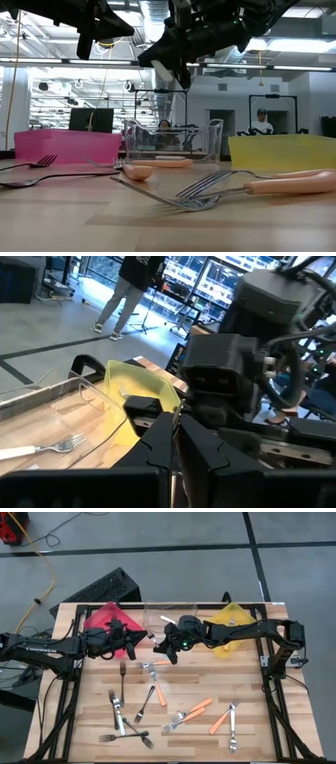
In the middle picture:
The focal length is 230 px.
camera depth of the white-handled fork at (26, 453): 0.34 meters
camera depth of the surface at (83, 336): 2.91 meters
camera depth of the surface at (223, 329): 0.23 meters
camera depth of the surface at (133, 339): 3.63 meters
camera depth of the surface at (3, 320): 2.36 meters
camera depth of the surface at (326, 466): 0.17 meters
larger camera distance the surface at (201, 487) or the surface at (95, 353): the surface at (95, 353)
